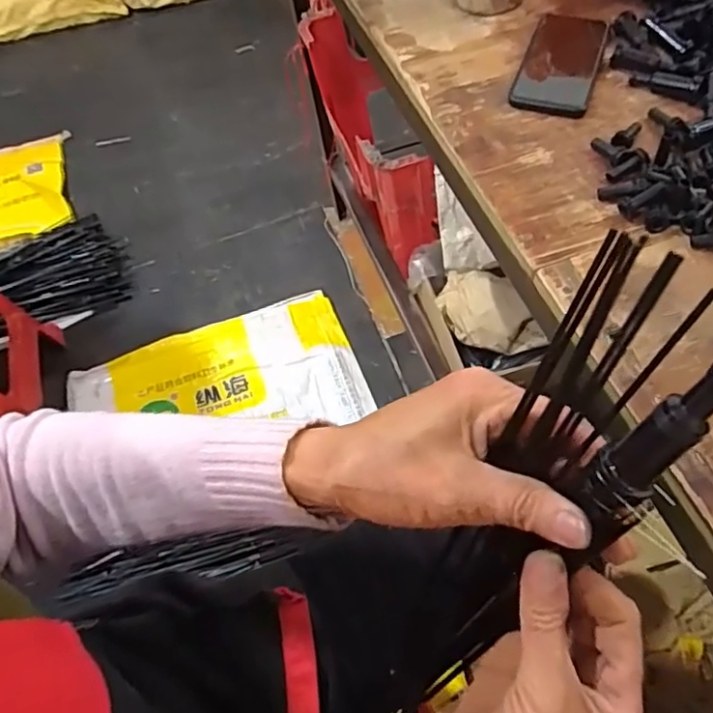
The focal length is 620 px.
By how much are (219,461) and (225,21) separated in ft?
6.625

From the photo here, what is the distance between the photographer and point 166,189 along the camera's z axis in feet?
5.240

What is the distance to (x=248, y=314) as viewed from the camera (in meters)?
1.374

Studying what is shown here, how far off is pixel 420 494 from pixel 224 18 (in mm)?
2103

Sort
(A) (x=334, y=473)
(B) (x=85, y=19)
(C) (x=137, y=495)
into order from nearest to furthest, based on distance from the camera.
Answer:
(A) (x=334, y=473) → (C) (x=137, y=495) → (B) (x=85, y=19)

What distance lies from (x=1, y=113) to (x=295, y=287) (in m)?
1.056

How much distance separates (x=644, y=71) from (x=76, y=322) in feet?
4.113

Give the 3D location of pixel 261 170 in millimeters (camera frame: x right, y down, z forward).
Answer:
(-235, -479, 1586)

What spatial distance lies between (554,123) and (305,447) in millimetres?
416

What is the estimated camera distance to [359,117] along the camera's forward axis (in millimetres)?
1176

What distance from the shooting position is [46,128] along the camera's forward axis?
1761 millimetres

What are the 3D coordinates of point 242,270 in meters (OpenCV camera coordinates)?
(-0.260, -0.209, 1.492)

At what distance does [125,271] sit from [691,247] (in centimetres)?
127.8

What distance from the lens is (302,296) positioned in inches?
53.93

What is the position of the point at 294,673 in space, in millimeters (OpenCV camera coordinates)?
(-38, 211, 434)

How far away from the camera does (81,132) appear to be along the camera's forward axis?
172.9cm

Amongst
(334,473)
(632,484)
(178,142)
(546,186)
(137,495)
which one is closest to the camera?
(632,484)

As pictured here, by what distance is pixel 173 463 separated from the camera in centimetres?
32.7

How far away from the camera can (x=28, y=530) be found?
1.264ft

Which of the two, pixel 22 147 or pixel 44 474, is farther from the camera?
pixel 22 147

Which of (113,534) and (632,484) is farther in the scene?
(113,534)

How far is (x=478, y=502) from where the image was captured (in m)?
0.255

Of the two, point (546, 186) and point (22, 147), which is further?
point (22, 147)
